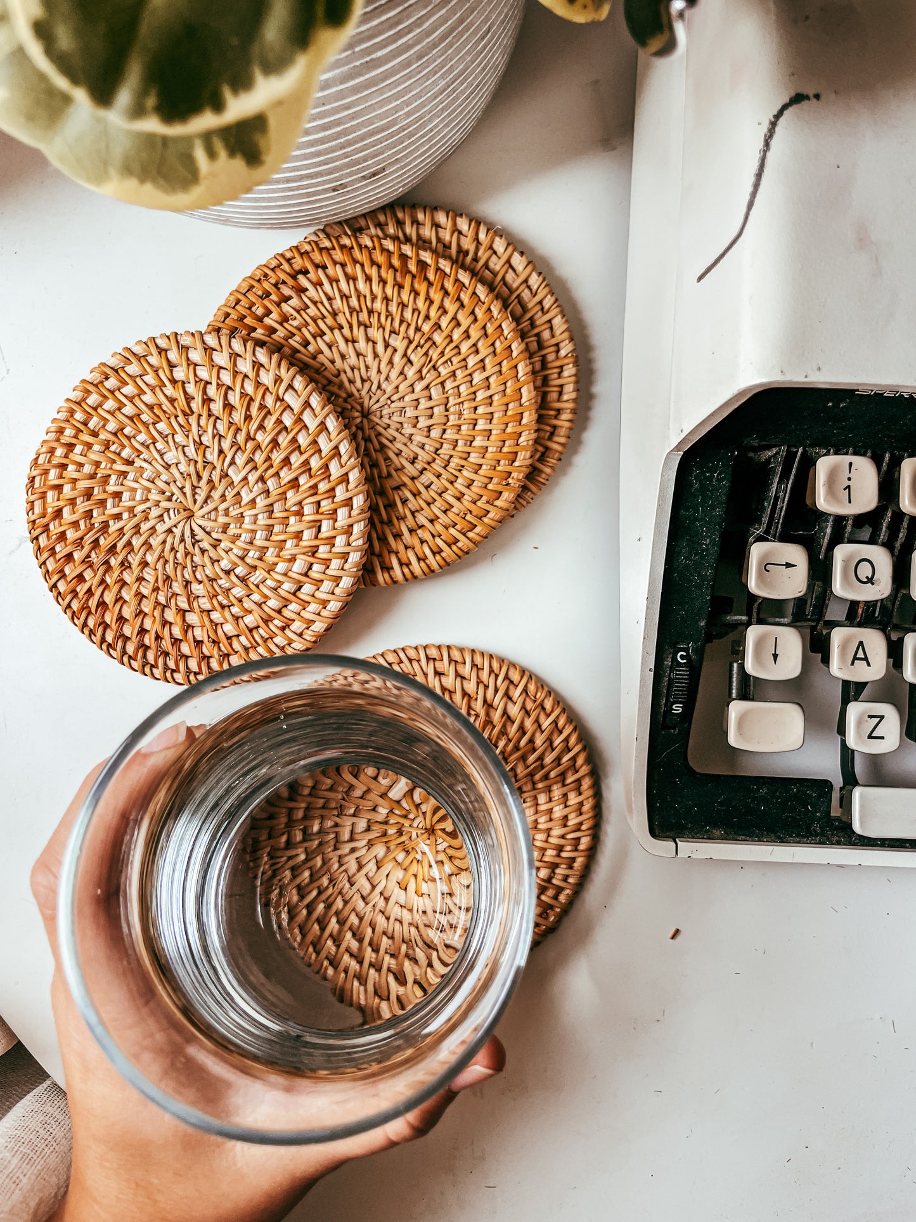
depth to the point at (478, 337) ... 0.252 meters.
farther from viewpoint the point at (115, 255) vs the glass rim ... The point at (115, 255).
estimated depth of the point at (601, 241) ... 0.267 meters.
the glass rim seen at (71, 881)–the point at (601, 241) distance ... 0.185 meters.
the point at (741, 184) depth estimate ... 0.191 meters.
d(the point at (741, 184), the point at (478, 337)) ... 0.076 meters.
